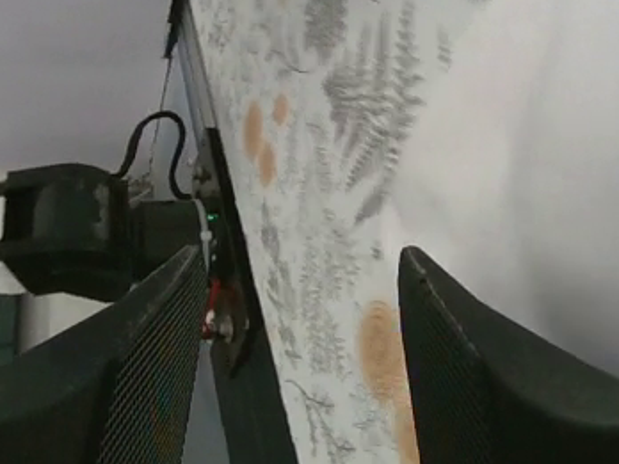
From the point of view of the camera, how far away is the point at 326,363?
34.1cm

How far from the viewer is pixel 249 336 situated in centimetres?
45.1

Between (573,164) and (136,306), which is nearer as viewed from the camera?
(136,306)

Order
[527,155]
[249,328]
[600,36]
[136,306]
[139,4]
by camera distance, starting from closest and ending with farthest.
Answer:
[136,306], [600,36], [527,155], [249,328], [139,4]

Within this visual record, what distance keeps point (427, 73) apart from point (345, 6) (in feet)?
0.283

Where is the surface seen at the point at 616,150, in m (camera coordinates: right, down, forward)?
(0.077, -0.020, 0.173)

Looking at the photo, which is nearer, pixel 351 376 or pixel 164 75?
pixel 351 376

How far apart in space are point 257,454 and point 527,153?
300 millimetres

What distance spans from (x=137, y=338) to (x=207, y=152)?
1.556 feet

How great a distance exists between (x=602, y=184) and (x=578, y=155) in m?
0.011

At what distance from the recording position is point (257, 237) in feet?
1.469

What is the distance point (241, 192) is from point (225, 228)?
0.110ft

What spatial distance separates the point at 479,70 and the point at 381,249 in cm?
9.1

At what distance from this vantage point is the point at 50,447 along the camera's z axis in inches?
2.47

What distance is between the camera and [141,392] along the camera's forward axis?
94mm

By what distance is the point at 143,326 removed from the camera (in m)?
0.100

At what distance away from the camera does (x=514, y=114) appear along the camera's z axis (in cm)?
20.9

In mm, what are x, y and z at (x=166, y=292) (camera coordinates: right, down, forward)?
(-23, 10, 116)

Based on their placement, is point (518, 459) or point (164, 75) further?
point (164, 75)

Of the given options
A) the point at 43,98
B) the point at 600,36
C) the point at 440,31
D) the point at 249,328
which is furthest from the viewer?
the point at 43,98

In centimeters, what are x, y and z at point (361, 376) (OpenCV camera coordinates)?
(2.2, 6.1, 30.6)

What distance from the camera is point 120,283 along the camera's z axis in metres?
0.473

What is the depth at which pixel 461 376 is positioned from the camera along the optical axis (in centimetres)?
9.0
